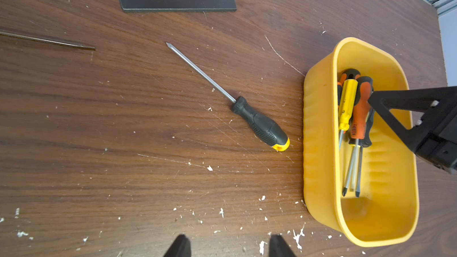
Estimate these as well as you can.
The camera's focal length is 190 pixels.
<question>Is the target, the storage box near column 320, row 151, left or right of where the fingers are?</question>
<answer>Right</answer>
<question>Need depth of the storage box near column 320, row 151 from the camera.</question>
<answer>24 cm</answer>
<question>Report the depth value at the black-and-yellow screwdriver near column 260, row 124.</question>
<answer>24 cm</answer>
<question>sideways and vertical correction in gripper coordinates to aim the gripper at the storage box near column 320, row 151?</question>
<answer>12 cm to the right; 4 cm down</answer>
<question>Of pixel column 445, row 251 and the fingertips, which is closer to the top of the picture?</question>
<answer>The fingertips</answer>
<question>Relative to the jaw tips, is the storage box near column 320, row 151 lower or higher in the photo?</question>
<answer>Higher</answer>
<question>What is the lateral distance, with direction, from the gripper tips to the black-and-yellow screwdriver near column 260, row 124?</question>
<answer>4 cm to the right</answer>
